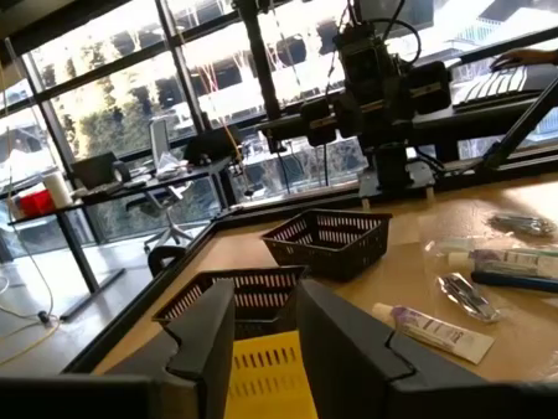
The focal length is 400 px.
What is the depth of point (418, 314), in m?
0.387
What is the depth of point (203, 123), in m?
3.191
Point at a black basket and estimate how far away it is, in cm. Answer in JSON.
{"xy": [263, 284], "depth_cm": 48.6}
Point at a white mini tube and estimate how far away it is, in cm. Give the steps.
Location: (448, 336)
Edge pixels: (373, 306), (486, 351)
Size in the image = sqrt((486 - 373)^2 + (351 - 306)^2) = 122 px
True size: about 11.3 cm
Distance = focal length * true size / size in the image = 400 * 11.3 / 122 = 37.0 cm
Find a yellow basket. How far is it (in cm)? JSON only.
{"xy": [270, 414], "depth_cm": 33.0}
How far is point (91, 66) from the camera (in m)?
3.288
